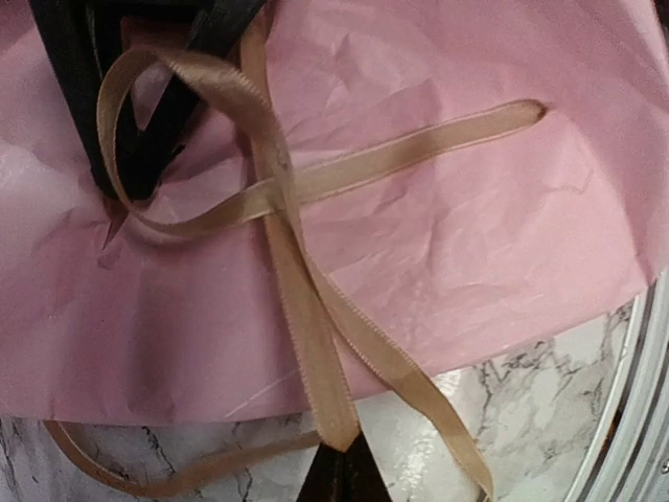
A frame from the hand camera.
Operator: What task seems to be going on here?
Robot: The gripper seems to be handling a ribbon, perhaps to tie or arrange it over the paper.
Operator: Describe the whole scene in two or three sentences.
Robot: A crinkled pink sheet of paper lies on a white surface with grey marble-like veins. A tan satin ribbon loops and crosses over it, and black gripper parts show at the top and bottom edges. A clear, curved rim runs along the right side.
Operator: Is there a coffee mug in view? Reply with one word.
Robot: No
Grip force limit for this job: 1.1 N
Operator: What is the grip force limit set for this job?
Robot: 1.1 N
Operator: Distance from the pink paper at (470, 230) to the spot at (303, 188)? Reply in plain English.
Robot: About 5.0 centimeters apart.
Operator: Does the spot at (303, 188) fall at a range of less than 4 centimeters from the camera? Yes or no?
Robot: no
